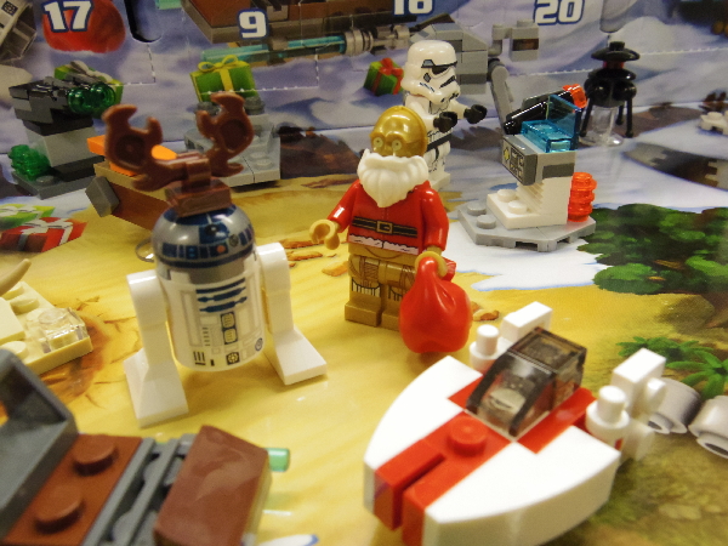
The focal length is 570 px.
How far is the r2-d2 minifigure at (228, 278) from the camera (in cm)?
9.2
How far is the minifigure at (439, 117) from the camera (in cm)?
16.7
